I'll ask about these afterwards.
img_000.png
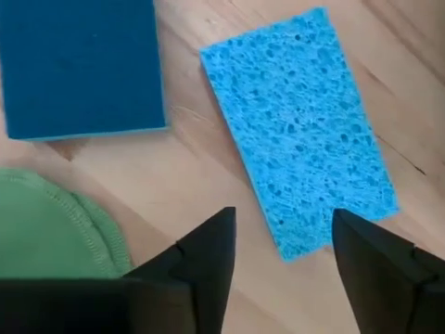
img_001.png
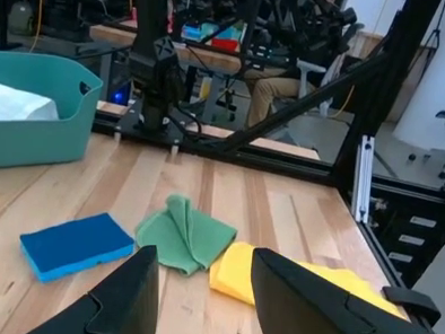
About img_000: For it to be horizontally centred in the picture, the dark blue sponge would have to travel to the right.
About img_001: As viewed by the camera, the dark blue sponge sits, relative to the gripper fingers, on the left.
